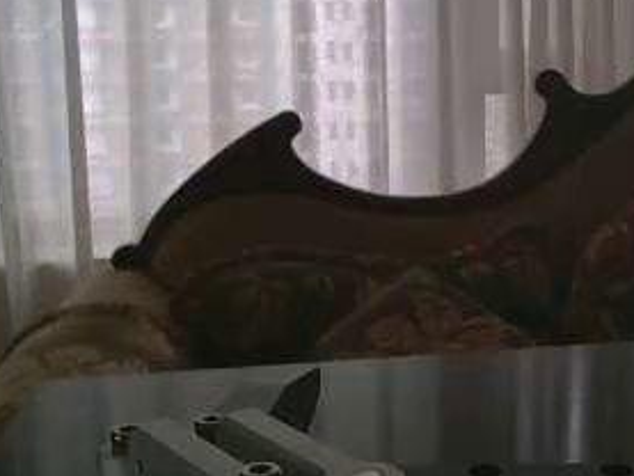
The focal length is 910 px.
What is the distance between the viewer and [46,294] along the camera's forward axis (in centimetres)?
247.1

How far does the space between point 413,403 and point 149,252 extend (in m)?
1.32

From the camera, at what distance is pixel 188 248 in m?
1.79

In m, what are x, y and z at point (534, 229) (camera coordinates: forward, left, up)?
(1.689, -0.415, 0.016)

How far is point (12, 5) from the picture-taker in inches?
91.45

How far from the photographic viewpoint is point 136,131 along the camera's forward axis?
2.39 m

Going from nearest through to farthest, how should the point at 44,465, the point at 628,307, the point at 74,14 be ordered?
the point at 44,465 → the point at 628,307 → the point at 74,14

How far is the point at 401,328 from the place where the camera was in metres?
1.51

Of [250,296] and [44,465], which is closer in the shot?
[44,465]

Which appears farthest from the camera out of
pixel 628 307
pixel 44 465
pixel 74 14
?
pixel 74 14

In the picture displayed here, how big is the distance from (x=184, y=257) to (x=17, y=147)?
2.697 feet

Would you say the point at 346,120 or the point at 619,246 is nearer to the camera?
the point at 619,246

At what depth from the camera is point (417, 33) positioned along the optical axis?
7.724ft

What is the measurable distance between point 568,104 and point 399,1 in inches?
27.03

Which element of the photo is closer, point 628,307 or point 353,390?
point 353,390

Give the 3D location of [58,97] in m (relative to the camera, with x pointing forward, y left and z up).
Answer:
(2.369, 0.634, 0.357)

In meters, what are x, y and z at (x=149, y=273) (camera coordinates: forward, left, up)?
(1.801, 0.309, -0.063)

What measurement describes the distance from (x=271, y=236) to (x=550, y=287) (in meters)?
0.55

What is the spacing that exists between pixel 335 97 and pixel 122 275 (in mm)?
845

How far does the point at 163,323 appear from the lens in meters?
1.57

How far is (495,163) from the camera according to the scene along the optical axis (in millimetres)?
2427

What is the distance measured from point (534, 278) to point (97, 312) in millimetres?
759

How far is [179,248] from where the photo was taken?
1796mm
